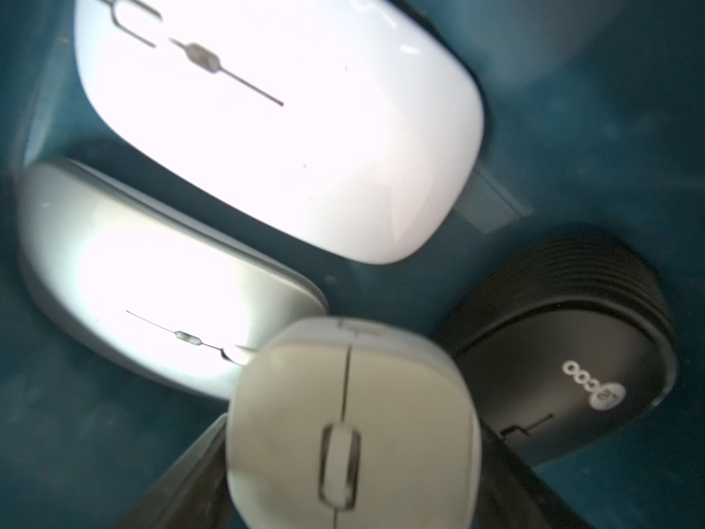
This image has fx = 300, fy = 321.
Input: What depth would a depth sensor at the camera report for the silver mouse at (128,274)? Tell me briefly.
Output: About 9 cm.
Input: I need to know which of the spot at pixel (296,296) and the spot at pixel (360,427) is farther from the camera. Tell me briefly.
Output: Probably the spot at pixel (296,296).
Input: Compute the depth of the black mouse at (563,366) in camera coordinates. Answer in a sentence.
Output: It's about 8 cm away.
